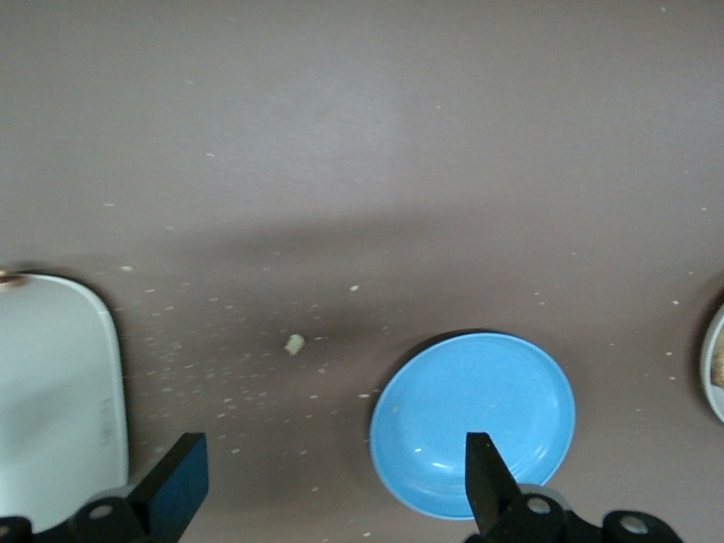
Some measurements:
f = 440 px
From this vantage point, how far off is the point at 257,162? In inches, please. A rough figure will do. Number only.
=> 14
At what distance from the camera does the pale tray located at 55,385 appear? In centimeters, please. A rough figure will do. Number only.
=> 29
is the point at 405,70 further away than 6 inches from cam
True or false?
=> True.
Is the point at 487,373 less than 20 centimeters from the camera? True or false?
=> False.
